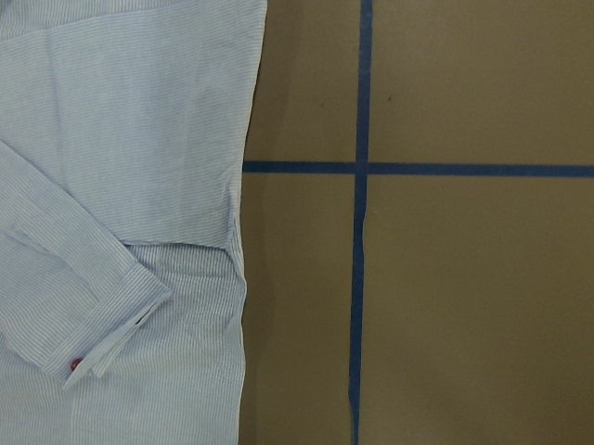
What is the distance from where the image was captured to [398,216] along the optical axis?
35.6 centimetres

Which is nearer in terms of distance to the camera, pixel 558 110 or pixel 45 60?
pixel 558 110

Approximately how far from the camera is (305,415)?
36.6cm

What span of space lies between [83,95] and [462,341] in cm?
38.2

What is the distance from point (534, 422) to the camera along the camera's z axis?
35.2 cm

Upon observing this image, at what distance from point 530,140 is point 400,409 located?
245mm

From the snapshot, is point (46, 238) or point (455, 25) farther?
point (46, 238)

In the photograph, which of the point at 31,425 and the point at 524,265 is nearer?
the point at 524,265

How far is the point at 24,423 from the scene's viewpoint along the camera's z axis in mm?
383

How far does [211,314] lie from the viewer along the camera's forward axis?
1.203 feet

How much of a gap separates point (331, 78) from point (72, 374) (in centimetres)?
32.7

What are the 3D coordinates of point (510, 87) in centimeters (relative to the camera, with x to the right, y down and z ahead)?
(17.0, -10.7, 34.4)

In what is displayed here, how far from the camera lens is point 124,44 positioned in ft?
1.19

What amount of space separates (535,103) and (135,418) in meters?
0.43

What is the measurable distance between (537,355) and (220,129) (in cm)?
31.9

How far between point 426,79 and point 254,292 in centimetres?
22.7

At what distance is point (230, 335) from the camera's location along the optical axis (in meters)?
0.36

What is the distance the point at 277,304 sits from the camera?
0.37 meters

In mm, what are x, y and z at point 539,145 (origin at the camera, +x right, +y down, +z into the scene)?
(194, -61, 344)

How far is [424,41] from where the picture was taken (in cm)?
34.9

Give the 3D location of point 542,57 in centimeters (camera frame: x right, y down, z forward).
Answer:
(19.5, -13.0, 34.1)
